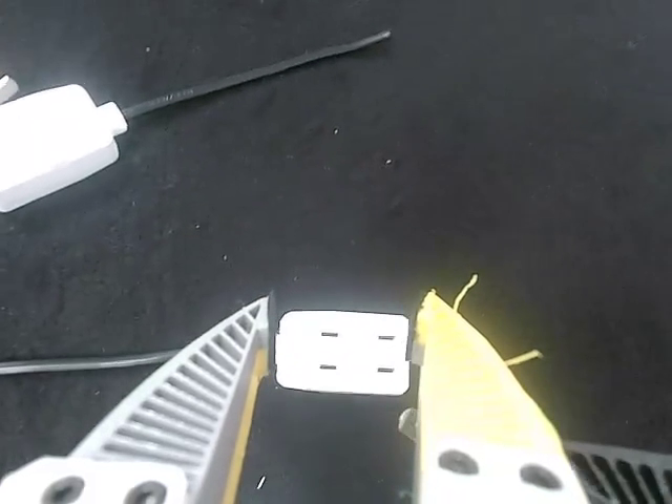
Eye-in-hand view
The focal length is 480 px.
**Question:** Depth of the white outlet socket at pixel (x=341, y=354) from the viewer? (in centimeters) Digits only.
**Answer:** 17.9

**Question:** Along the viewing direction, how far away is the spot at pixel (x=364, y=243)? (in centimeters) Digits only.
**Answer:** 21.5

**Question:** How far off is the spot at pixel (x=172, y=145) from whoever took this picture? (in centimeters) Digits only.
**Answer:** 20.9

